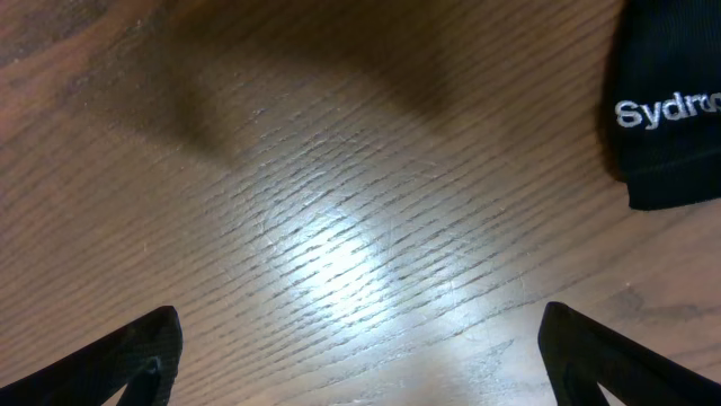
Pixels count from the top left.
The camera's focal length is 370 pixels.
[request] In the end effector's frame, what displacement reaches the black garment seen at (661,106)? Roughly is fine.
[reply] About 101 mm to the right, 50 mm up and 51 mm forward.
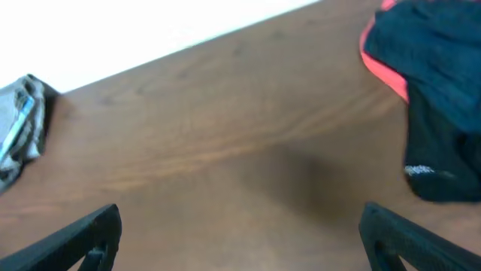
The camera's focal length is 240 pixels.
[request] In the end effector's frame, what displacement reaches the navy garment seen at (423,40)? Roughly is fine.
[reply] About 241 mm to the right, 52 mm up and 270 mm forward.
